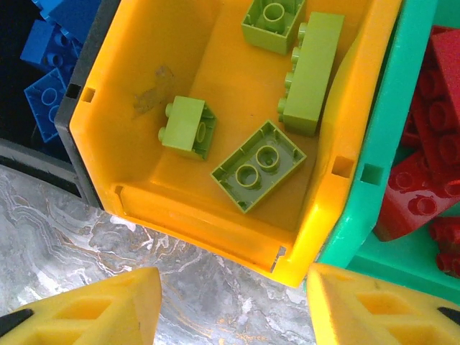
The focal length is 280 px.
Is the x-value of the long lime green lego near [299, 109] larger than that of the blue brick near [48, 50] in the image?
Yes
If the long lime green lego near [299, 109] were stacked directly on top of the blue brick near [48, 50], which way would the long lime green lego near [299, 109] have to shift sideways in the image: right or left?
Left
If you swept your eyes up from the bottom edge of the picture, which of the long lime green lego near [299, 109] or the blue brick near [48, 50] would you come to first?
The long lime green lego
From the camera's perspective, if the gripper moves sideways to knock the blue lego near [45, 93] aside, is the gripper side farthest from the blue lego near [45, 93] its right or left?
Right
